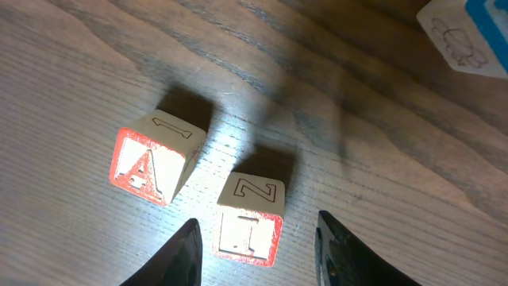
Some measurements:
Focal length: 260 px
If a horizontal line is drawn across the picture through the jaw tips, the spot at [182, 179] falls above it.
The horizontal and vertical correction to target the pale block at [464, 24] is 6.6cm right and 7.1cm up.
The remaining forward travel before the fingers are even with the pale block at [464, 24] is 1.5cm.
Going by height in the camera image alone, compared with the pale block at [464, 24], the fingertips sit lower.
